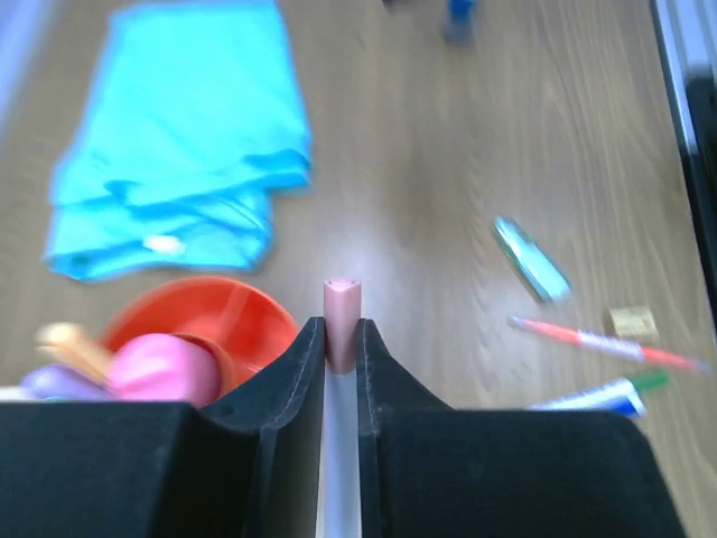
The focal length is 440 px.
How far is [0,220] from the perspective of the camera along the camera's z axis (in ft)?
1.426

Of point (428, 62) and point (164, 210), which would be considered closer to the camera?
point (164, 210)

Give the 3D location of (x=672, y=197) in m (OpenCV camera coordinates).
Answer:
(0.286, -0.070, 0.399)

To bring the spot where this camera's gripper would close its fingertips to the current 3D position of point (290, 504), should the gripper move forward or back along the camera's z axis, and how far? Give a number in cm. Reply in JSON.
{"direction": "back", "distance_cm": 7.9}

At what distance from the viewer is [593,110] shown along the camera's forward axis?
435 millimetres

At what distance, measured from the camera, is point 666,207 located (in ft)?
1.299

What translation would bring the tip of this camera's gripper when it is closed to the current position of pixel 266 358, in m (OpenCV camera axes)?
(-0.068, 0.046, 0.192)

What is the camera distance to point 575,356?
35.7 cm

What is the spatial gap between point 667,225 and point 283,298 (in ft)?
1.147

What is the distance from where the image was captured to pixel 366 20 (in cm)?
49.3

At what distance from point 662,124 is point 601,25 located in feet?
0.449

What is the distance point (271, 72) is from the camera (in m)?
0.453

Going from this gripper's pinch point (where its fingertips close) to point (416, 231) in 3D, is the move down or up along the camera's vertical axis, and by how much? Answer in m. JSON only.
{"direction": "up", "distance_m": 0.058}

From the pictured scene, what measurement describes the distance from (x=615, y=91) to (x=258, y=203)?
1.233 feet

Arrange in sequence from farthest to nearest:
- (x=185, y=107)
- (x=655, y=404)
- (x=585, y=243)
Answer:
(x=185, y=107) → (x=585, y=243) → (x=655, y=404)

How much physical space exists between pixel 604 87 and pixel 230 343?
43.8cm

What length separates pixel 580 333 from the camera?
361 mm

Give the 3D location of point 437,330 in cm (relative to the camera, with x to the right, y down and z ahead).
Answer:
(6.4, 4.7, 37.2)

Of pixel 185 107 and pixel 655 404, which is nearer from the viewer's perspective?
pixel 655 404

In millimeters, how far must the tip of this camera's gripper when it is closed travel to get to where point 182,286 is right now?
193

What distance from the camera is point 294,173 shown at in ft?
1.340

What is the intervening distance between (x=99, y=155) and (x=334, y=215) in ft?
0.767

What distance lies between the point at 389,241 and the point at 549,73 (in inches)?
9.98

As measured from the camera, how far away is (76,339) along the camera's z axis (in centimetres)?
25.3

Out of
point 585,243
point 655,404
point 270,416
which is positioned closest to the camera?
point 270,416

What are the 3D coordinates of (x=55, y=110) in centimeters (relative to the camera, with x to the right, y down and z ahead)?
(-33.8, -18.1, 47.8)

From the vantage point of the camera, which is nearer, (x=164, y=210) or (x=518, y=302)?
(x=518, y=302)
